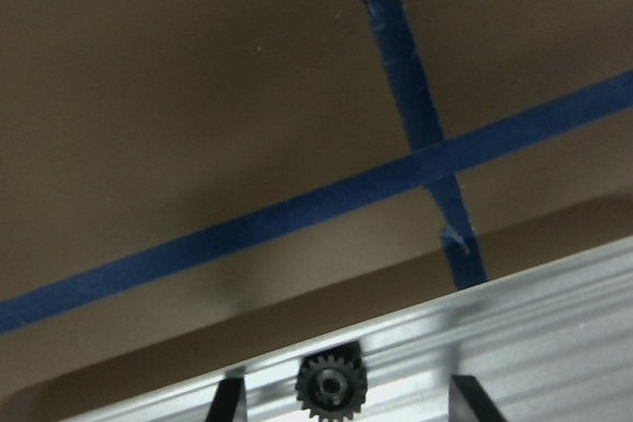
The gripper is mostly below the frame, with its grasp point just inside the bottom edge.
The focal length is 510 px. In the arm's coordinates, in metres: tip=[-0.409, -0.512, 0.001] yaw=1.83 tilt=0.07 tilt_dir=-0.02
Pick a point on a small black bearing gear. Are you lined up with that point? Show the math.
Small black bearing gear: at (331, 380)
Going straight down, the gripper lands at: (346, 402)
Error right in the picture ~ -0.004 m
Error up in the picture ~ 0.010 m
Picture right, in the arm's axes = (cos(yaw), sin(yaw)) = (cos(1.83), sin(1.83)) = (-0.256, 0.967)
Picture up, in the arm's axes = (-sin(yaw), cos(yaw)) = (-0.967, -0.256)
Move = error right * picture right + error up * picture up = -0.004 * (-0.256, 0.967) + 0.010 * (-0.967, -0.256) = (-0.009, -0.006) m
Goal = tip + move = (-0.409, -0.512) + (-0.009, -0.006) = (-0.418, -0.518) m
Distance to move = sqrt((-0.009)**2 + (-0.006)**2) = 0.011 m
Lined up (within 0.02 m)? 0.011 < 0.02, so yes
